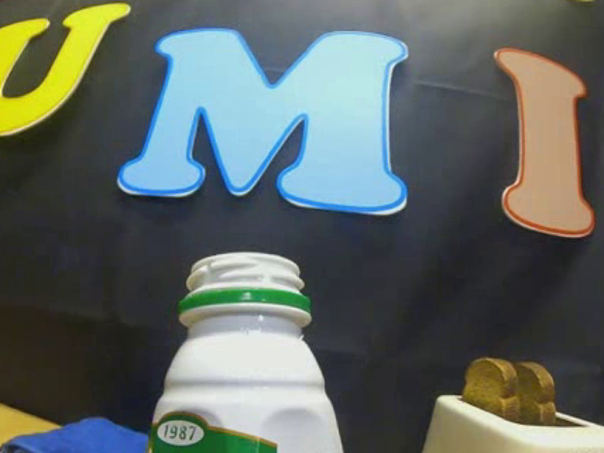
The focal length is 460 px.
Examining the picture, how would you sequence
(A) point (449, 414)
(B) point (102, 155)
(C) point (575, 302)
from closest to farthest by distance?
(A) point (449, 414) < (C) point (575, 302) < (B) point (102, 155)

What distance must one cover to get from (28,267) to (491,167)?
2.037 ft

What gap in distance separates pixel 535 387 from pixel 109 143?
582 millimetres

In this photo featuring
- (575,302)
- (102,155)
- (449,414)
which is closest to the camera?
(449,414)

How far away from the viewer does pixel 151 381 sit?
0.493 meters

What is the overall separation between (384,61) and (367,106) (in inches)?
3.56

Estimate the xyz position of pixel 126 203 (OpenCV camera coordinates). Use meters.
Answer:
(-0.217, -0.037, 0.529)

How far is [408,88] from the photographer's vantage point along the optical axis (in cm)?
55.1

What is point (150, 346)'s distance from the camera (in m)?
0.498

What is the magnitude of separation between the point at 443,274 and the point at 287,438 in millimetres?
434

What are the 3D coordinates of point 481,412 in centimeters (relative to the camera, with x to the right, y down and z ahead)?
(16.0, 17.1, 33.0)

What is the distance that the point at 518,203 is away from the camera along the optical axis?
508 mm

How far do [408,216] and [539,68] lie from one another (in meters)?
0.355

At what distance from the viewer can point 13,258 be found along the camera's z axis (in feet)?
1.738

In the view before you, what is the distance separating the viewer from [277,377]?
9.8 centimetres

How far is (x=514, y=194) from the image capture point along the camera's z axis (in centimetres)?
51.1

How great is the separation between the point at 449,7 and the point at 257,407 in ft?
2.336

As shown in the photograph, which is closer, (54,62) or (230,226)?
(230,226)

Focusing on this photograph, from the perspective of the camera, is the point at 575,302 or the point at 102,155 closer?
the point at 575,302

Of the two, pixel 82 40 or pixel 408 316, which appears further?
pixel 82 40

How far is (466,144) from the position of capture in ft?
1.732

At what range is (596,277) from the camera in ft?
1.586

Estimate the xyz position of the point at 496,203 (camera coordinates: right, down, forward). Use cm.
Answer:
(23.5, -3.8, 50.8)
